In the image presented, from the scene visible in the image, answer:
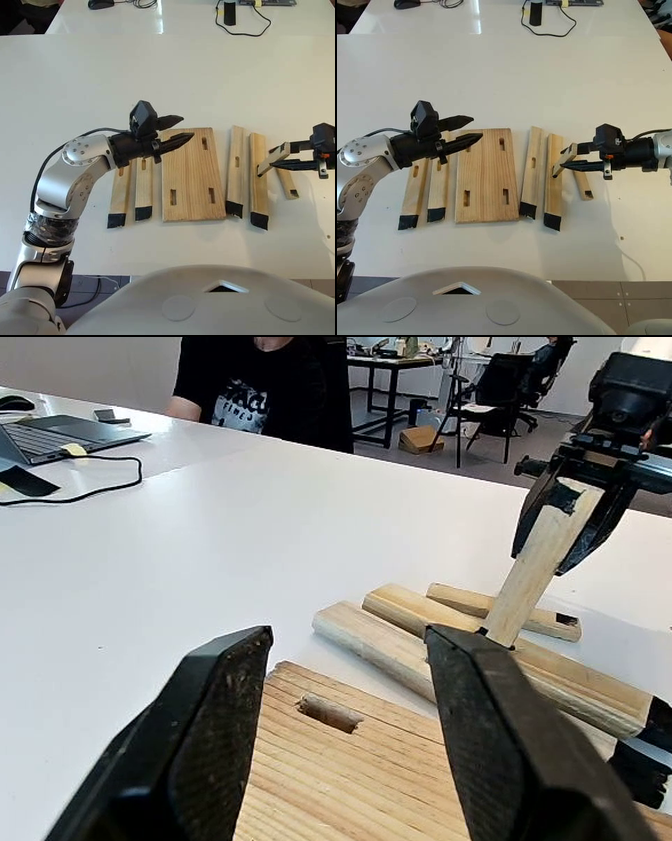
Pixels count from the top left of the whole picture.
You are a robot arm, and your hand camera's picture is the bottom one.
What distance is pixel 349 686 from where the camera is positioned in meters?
0.218

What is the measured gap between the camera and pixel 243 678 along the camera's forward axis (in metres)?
0.078

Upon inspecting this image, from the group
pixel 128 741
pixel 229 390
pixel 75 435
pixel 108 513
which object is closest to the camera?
pixel 128 741

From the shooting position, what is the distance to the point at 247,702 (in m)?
0.080

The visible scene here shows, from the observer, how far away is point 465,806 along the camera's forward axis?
7.1 centimetres

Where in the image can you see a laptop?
[41,430]

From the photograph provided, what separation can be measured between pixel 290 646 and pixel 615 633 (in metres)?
0.276

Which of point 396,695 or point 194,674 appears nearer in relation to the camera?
point 194,674

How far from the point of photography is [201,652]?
0.242 feet

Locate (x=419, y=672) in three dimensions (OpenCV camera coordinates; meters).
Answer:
(0.055, 0.055, 0.225)

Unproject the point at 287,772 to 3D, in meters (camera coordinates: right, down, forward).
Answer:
(-0.025, 0.092, 0.168)

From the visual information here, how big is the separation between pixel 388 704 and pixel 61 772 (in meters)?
0.185

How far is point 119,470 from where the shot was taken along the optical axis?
560mm

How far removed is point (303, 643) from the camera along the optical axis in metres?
0.267

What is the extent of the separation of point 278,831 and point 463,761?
0.115 metres

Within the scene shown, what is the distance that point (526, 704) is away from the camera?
0.194 ft

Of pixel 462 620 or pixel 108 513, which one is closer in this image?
pixel 462 620
